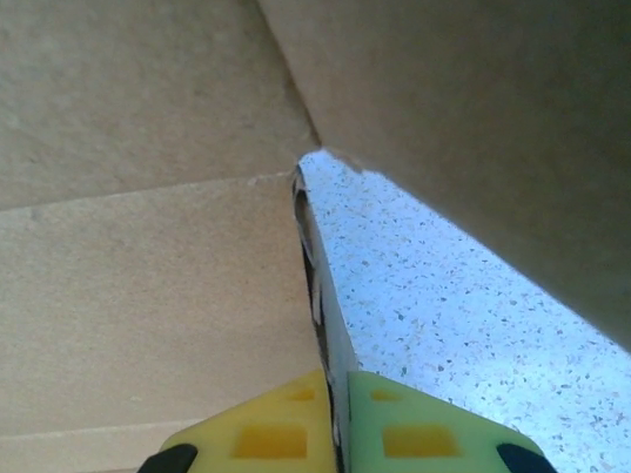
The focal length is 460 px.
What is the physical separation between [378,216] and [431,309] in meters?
0.074

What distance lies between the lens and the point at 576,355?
0.815ft

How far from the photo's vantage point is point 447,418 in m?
0.071

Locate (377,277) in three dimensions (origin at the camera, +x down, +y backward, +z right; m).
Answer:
(0.026, -0.288, 0.039)

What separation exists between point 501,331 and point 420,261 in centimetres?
6.4

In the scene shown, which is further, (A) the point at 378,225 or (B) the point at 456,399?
(A) the point at 378,225

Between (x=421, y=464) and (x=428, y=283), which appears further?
(x=428, y=283)

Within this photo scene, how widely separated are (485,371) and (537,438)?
0.132ft

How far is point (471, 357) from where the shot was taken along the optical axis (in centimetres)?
25.5

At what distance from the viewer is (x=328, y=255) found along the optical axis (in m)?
0.301

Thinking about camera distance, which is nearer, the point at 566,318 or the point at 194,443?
the point at 194,443

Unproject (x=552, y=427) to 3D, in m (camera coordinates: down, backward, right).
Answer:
(0.099, -0.231, 0.122)

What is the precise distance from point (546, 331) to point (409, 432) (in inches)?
8.73

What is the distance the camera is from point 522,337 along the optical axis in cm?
25.7

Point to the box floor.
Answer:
[113, 303]

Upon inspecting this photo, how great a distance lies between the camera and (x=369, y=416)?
72mm

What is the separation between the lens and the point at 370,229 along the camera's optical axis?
0.307m

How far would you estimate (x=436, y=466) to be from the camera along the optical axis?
0.059 meters
